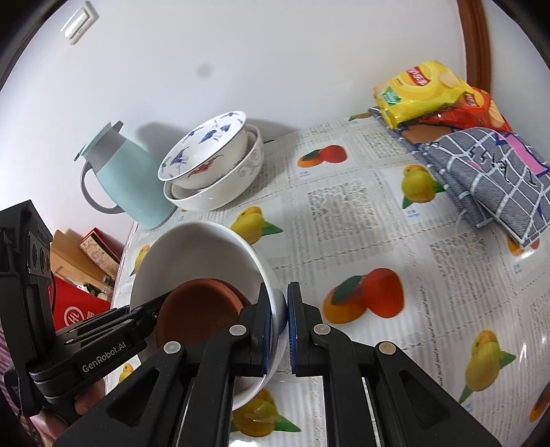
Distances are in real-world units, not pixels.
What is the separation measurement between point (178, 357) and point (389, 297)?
0.191m

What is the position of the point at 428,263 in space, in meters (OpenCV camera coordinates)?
(0.158, 0.030, 0.183)

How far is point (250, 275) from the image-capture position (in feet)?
0.434

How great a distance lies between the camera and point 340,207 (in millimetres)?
261

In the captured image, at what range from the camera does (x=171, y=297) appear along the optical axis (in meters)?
0.123

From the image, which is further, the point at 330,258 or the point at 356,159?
the point at 356,159

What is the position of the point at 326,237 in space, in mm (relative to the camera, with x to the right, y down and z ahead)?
(55, 3, 246)

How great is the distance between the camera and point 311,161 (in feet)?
1.083

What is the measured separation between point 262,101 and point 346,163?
0.701 feet

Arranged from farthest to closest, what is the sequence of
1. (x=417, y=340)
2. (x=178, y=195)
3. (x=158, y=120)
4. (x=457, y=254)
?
(x=158, y=120) > (x=178, y=195) > (x=457, y=254) > (x=417, y=340)

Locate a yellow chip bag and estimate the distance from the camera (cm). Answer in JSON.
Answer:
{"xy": [420, 93], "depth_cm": 22.7}

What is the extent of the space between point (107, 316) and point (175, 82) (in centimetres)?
40.5

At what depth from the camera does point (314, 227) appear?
10.17 inches

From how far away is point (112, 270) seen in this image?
0.646 m

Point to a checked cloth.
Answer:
(488, 175)

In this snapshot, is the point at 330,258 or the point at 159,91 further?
the point at 159,91

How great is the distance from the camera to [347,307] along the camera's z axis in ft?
0.638

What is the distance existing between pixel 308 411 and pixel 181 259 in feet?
0.591

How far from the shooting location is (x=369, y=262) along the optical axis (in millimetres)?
211
